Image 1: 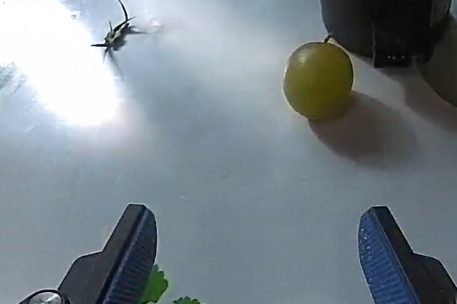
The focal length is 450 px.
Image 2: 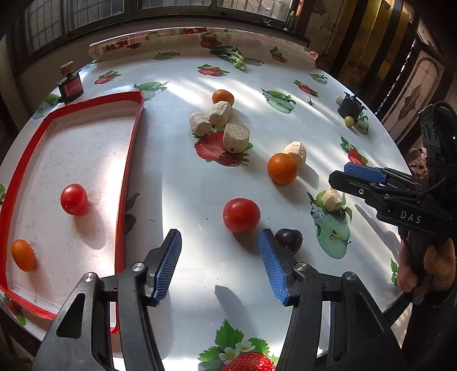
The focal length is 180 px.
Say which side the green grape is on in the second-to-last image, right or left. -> Right.
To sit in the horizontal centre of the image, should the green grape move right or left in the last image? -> Left.
